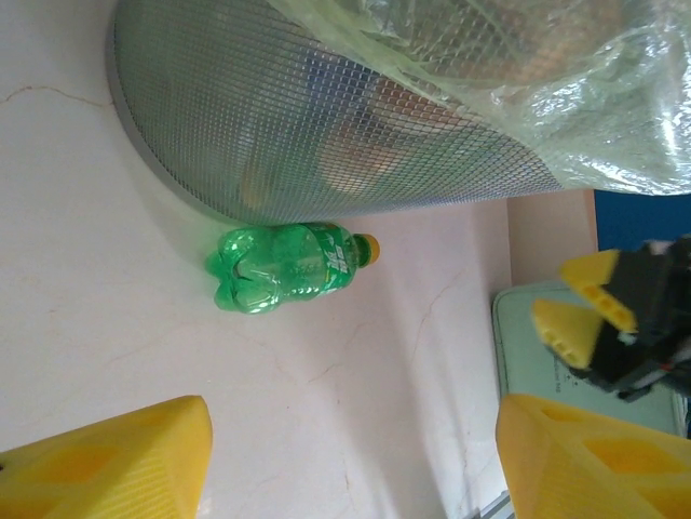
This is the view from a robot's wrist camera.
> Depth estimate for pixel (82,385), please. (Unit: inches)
9.8 inches
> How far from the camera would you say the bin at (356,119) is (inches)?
6.9 inches
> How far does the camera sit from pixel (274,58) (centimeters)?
17.6 centimeters
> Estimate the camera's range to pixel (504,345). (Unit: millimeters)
656 millimeters
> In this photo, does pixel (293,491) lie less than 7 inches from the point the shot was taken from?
no
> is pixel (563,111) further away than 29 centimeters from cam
no
